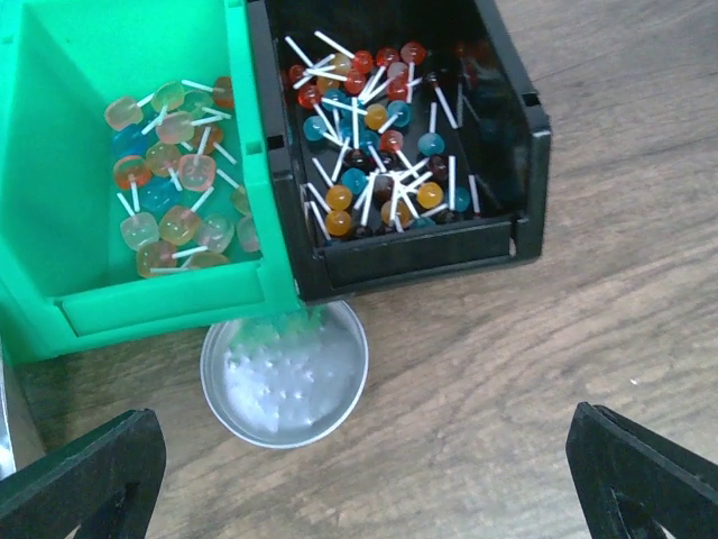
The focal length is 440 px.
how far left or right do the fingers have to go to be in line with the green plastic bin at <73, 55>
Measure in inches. Left: 6.7in.
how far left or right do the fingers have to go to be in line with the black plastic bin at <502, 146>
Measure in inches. Right: 2.6in.
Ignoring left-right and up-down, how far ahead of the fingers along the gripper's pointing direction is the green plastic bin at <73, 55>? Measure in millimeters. 212mm.
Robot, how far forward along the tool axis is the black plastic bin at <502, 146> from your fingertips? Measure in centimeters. 14.9cm.
